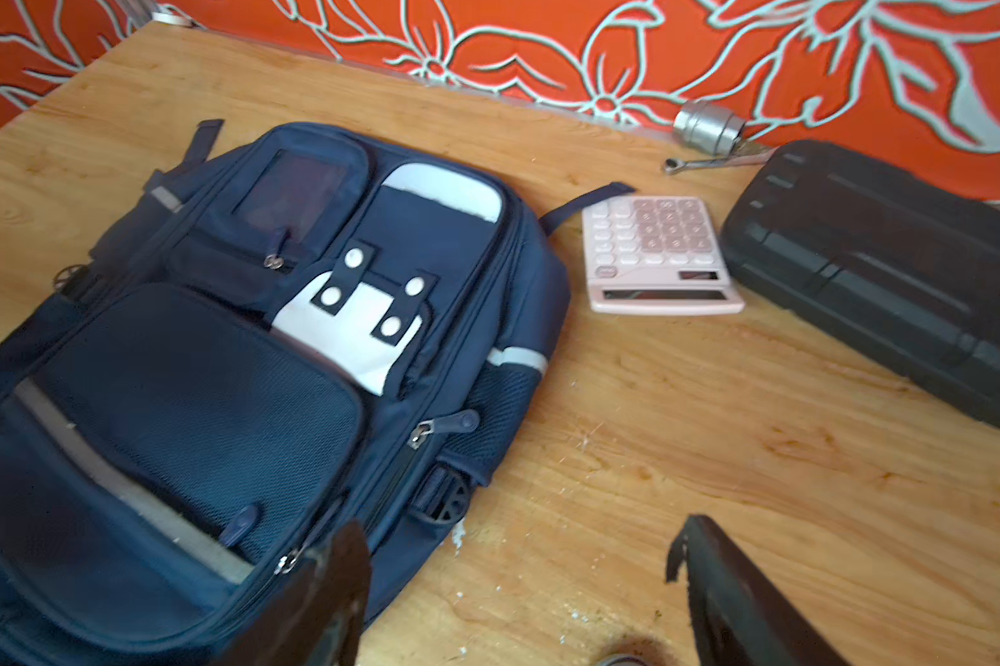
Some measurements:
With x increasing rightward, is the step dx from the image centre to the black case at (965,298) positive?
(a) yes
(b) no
a

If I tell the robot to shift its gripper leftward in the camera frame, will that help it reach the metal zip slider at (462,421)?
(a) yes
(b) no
a

